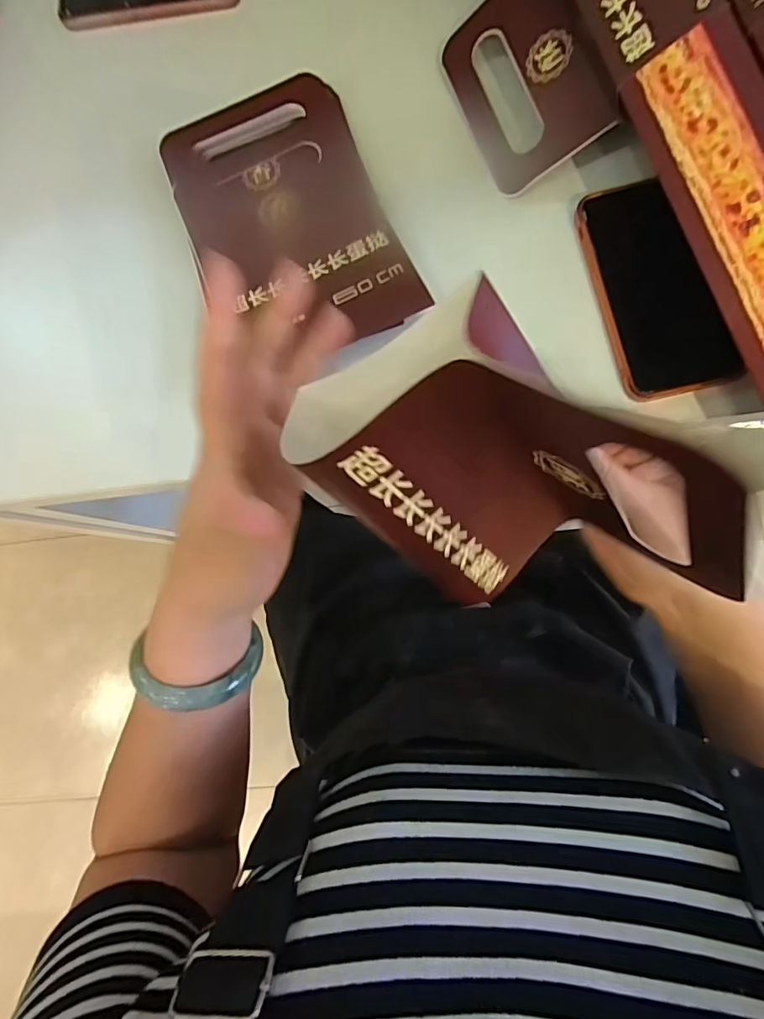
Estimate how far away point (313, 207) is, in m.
0.35
